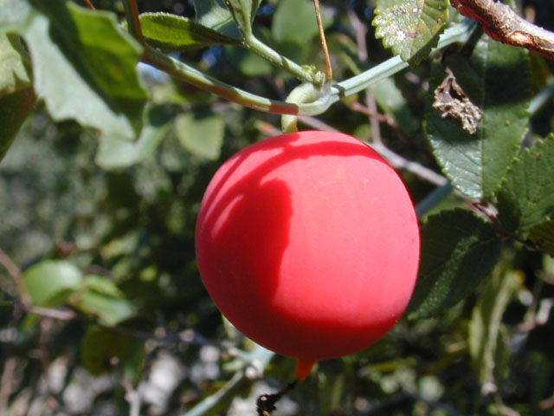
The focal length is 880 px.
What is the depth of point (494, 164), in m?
0.144
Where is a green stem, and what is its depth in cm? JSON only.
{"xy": [285, 63], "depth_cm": 12.1}
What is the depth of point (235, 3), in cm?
12.1
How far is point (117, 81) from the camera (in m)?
0.096
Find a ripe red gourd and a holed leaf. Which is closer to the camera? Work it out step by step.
Ripe red gourd: pixel (308, 245), depth ≈ 11.6 cm
Holed leaf: pixel (496, 121), depth ≈ 14.5 cm
Comparison: 11.6 < 14.5
Closer: ripe red gourd
